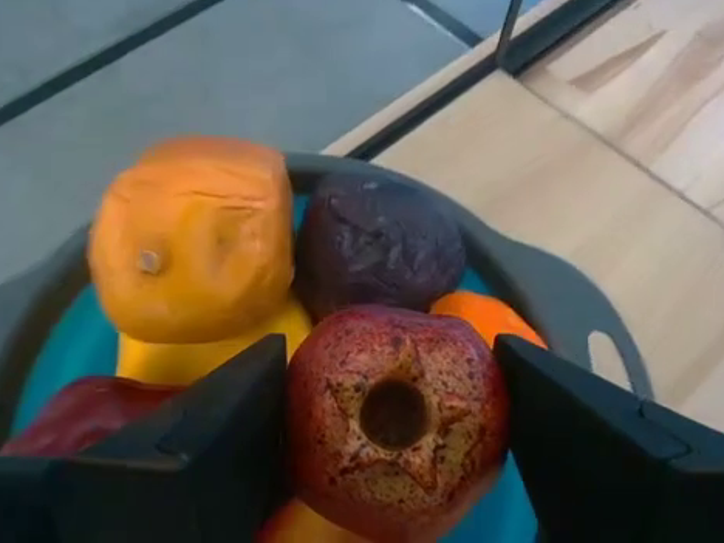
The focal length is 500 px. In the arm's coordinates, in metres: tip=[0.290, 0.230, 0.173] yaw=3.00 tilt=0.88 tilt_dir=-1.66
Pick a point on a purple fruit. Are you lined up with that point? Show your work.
Purple fruit: pixel (378, 240)
Where the gripper would land if it went straight down: (399, 357)
Gap right in the image ≈ -0.005 m
Gap up in the image ≈ 0.047 m
Image right, in the arm's axes = (cos(yaw), sin(yaw)) = (cos(3.00), sin(3.00)) = (-0.990, 0.141)
Image up, in the arm's axes = (-sin(yaw), cos(yaw)) = (-0.141, -0.990)
Move = gap right × image right + gap up × image up = -0.005 × (-0.990, 0.141) + 0.047 × (-0.141, -0.990) = (-0.002, -0.047) m
Goal = tip + move = (0.290, 0.230) + (-0.002, -0.047) = (0.288, 0.183) m
Length of the move = √((-0.002)² + (-0.047)²) = 0.047 m
Lined up (within 0.02 m)? 0.047 ≥ 0.02, so no
